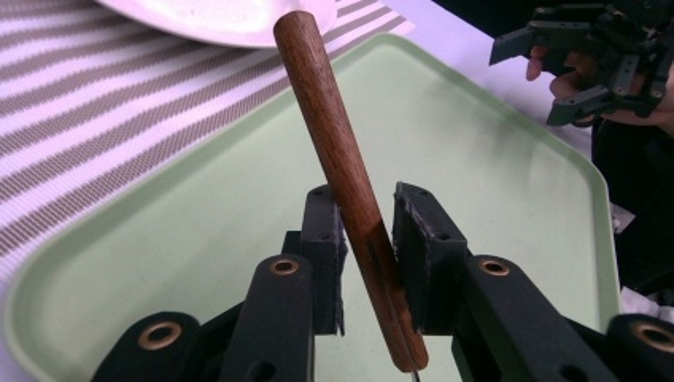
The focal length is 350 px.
<question>Quick one: depth of the spot at pixel column 210, row 215?
[A] 12.2 cm [B] 17.4 cm</question>
<answer>[B] 17.4 cm</answer>
<question>depth of the spot at pixel column 499, row 285
[A] 12.4 cm [B] 46.9 cm [C] 24.1 cm [D] 6.4 cm</question>
<answer>[D] 6.4 cm</answer>
<question>How far off is the spot at pixel column 197, row 155 from the spot at pixel column 499, row 285?
[A] 8.2 cm [B] 33.0 cm [C] 16.4 cm [D] 4.1 cm</question>
<answer>[C] 16.4 cm</answer>
<question>Find the distance between the spot at pixel column 194, row 88 and the camera.
[A] 15.5 cm [B] 10.5 cm [C] 7.1 cm [D] 22.9 cm</question>
<answer>[D] 22.9 cm</answer>
<question>The spot at pixel column 466, row 166 or the spot at pixel column 121, row 121: which one is farther away from the camera?
[A] the spot at pixel column 121, row 121 [B] the spot at pixel column 466, row 166</question>
<answer>[B] the spot at pixel column 466, row 166</answer>
<question>Along the viewing direction, how far away is the spot at pixel column 197, row 155?
[A] 37.6 cm [B] 18.5 cm</question>
<answer>[B] 18.5 cm</answer>
<question>How long would a straight line from the spot at pixel column 466, row 166 to the spot at pixel column 194, row 88 be?
[A] 9.8 cm [B] 2.1 cm [C] 4.5 cm [D] 21.3 cm</question>
<answer>[D] 21.3 cm</answer>
<question>Between the spot at pixel column 210, row 215 and the spot at pixel column 24, row 144, how far is it?
[A] 5.0 cm [B] 9.5 cm</question>
<answer>[B] 9.5 cm</answer>
